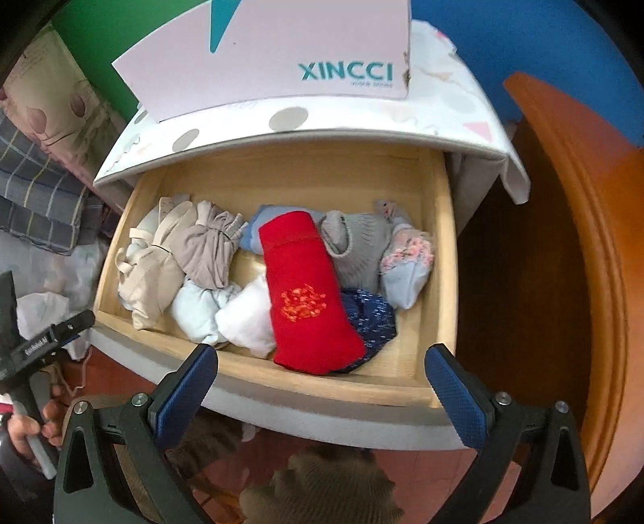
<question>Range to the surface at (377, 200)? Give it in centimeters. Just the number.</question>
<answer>28.9</answer>
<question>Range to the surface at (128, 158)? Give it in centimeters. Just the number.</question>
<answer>20.4</answer>
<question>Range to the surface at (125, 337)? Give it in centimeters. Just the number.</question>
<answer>21.1</answer>
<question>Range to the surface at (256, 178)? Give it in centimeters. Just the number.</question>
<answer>33.2</answer>
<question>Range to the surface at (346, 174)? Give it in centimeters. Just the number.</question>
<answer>30.8</answer>
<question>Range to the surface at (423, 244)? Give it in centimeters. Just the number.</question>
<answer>20.5</answer>
